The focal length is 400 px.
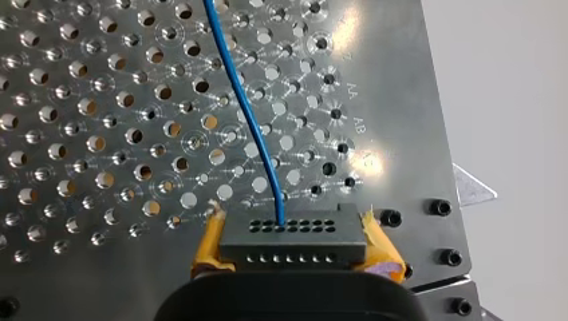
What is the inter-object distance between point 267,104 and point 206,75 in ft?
0.119

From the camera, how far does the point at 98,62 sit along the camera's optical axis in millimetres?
213

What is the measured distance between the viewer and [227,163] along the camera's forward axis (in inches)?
8.74

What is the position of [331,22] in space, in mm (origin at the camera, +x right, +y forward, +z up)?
(26, 226, 84)

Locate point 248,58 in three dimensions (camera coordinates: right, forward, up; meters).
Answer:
(-0.021, 0.224, 0.063)

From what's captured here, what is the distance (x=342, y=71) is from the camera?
0.747 feet

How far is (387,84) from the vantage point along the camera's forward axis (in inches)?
9.08

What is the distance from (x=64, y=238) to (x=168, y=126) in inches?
3.16

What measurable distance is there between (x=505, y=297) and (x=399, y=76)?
0.550 ft

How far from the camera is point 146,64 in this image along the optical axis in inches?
8.51

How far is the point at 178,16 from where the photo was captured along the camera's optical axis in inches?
8.54

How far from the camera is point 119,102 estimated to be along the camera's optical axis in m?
0.216

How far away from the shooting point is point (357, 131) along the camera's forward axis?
229 millimetres

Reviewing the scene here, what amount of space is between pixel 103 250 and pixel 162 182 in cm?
4.8
